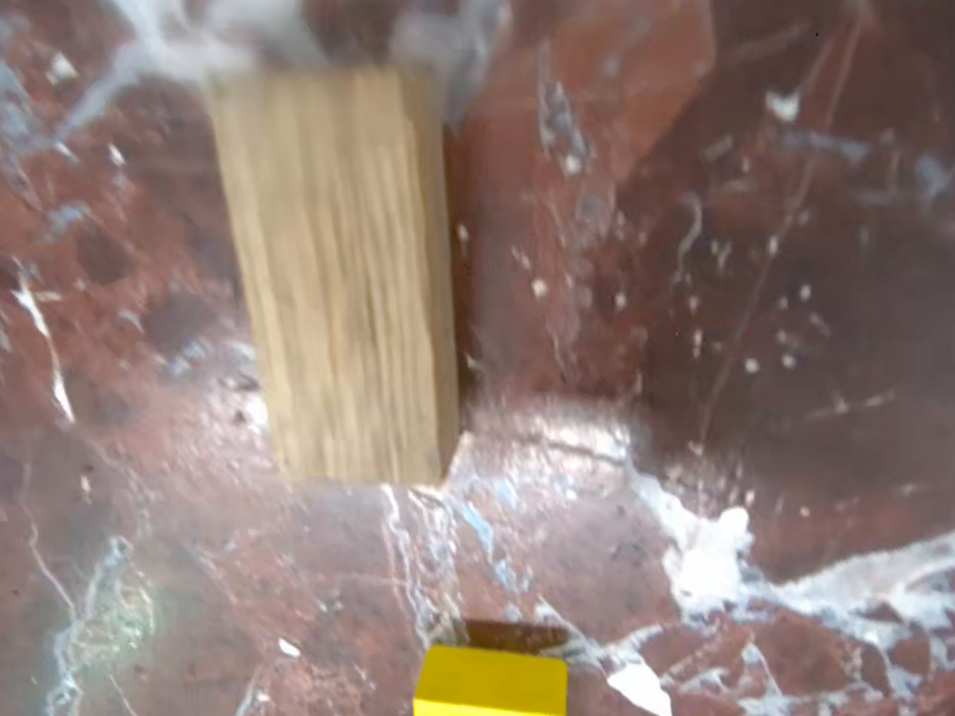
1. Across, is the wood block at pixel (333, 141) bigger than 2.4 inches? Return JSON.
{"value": false}
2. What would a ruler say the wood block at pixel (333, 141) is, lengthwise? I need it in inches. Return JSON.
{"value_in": 2.3}
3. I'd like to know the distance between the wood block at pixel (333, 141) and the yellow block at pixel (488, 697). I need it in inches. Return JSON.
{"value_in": 3.9}
